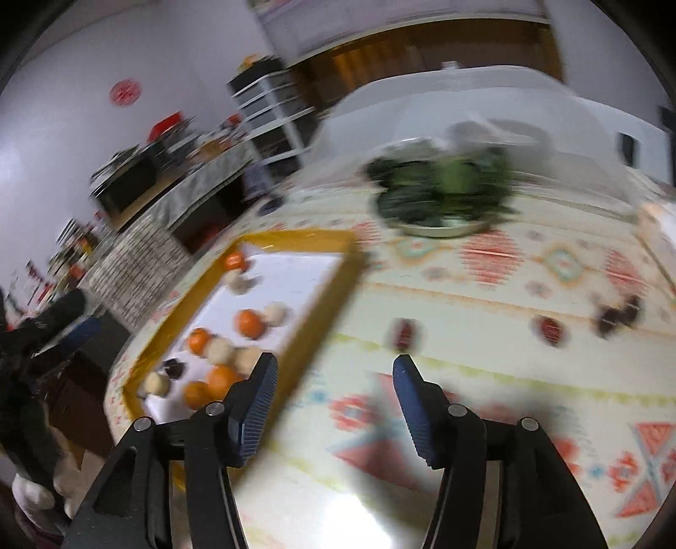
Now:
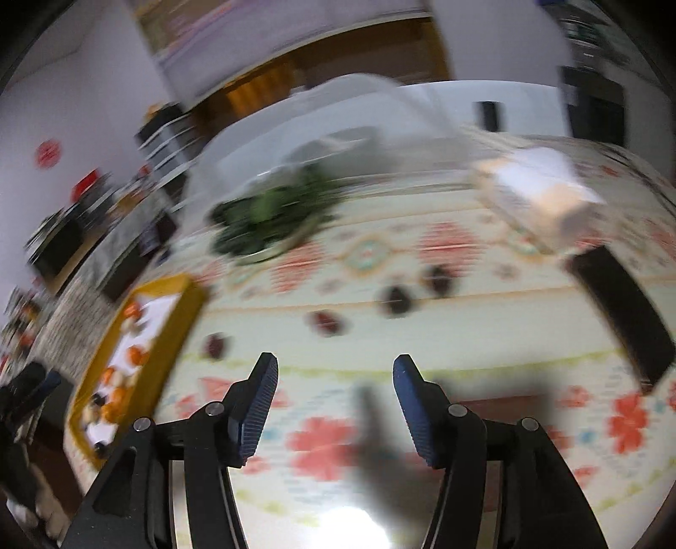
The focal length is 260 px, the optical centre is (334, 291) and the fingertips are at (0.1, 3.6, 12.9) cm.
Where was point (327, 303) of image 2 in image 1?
[545, 309]
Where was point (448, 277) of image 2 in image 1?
[638, 309]
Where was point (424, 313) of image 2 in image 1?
[624, 340]
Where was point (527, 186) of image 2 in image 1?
out of view
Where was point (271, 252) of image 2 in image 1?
[457, 231]
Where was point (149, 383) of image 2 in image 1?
[287, 365]
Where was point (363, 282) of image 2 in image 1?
[570, 294]
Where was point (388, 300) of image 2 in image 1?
[600, 320]
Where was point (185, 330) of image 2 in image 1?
[338, 303]
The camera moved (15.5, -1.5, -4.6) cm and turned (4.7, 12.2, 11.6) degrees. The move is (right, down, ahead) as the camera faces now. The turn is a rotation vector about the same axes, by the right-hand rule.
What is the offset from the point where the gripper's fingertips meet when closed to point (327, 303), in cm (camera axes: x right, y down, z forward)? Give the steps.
Match in image 1: (545, 309)
Lens distortion: too large to triangulate
Estimated depth ≈ 26.5 cm
Right of the camera = (x - centre x) · depth / focal length = (327 - 334) · 26.5 / 260 = -0.7 cm
Down from the camera = (y - centre y) · depth / focal length = (303 - 291) · 26.5 / 260 = 1.2 cm
Offset = (right, down, depth) - fingertips = (-0.7, 1.2, 26.5) - (0.1, 3.6, 12.9) = (-0.8, -2.4, 13.6) cm
If I closed now, would that point be between the fingertips? no
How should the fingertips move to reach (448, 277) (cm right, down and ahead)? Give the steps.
Match in image 1: (638, 309)
Lens distortion: too large to triangulate
Estimated depth ≈ 23.2 cm
Right of the camera ≈ 10.9 cm
Down from the camera ≈ -1.4 cm
Offset = (right, down, depth) - fingertips = (10.9, -1.4, 23.2) - (0.1, 3.6, 12.9) = (10.8, -5.0, 10.3) cm
If I closed now, would that point be between the fingertips? no
